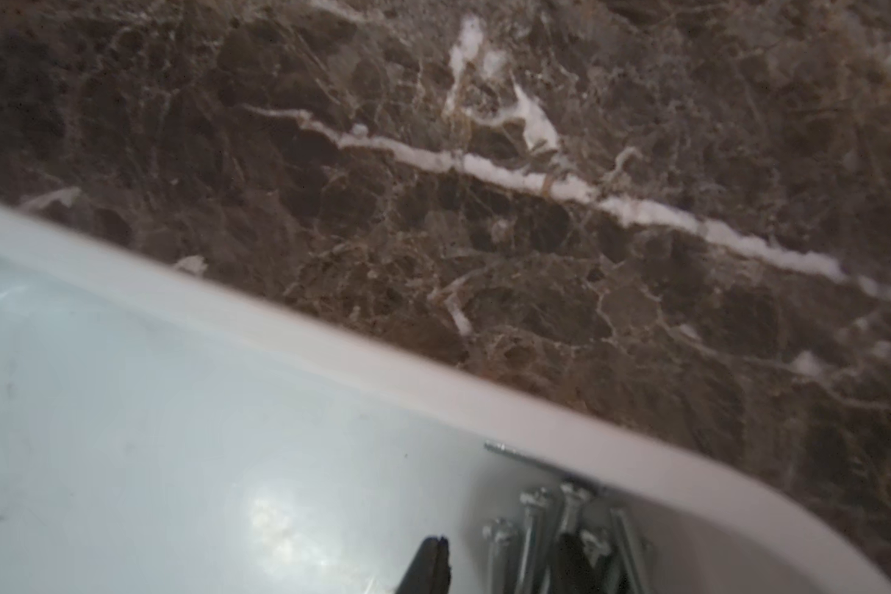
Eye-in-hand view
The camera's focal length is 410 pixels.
> Tell me if the tool tip is pointed at the screws at (523, 566) with no more than 1 in of miss.
Yes.
> Let me know the depth of the screws at (523, 566). [inches] A rough figure will do.
4 in.
